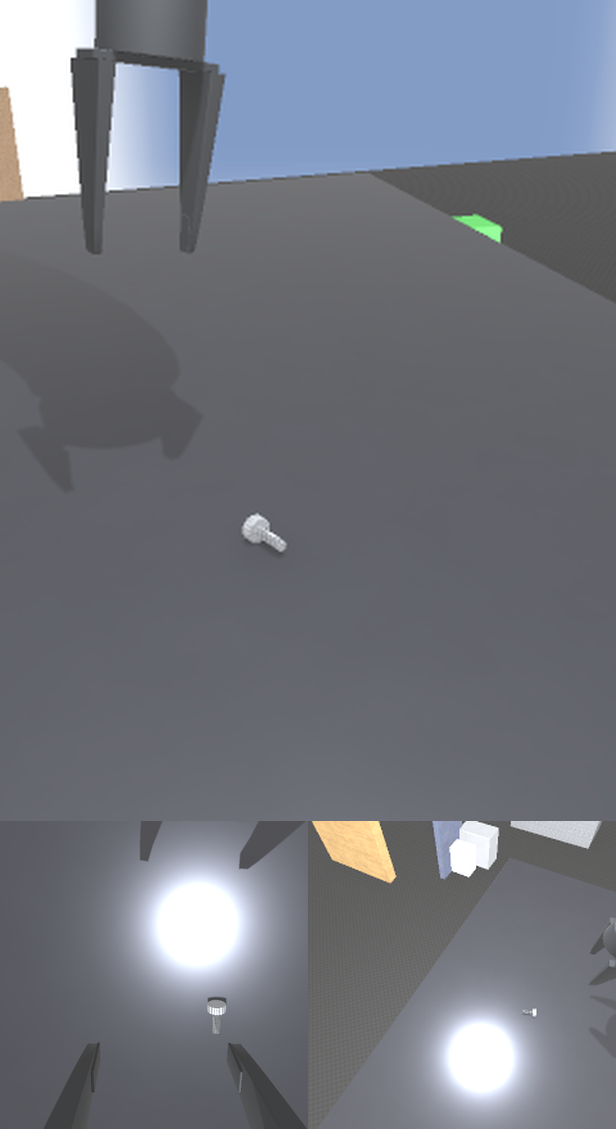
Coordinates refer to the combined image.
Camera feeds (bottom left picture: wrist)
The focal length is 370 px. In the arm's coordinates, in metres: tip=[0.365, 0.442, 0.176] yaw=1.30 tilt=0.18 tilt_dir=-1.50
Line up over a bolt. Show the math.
Bolt: pixel (216, 1011)
Going straight down, the gripper lands at: (187, 933)
Offset right in the image ≈ 0.033 m
Offset up in the image ≈ -0.076 m
Image right, in the arm's axes = (cos(yaw), sin(yaw)) = (cos(1.30), sin(1.30)) = (0.267, 0.964)
Image up, in the arm's axes = (-sin(yaw), cos(yaw)) = (-0.964, 0.267)
Move = offset right · image right + offset up · image up = 0.033 · (0.267, 0.964) + (-0.076) · (-0.964, 0.267) = (0.082, 0.012) m
Target = tip + move = (0.365, 0.442) + (0.082, 0.012) = (0.447, 0.454) m
Length of the move = √(0.082² + 0.012²) = 0.083 m
Lined up to begin with (within 0.02 m)? 0.083 ≥ 0.02, so no
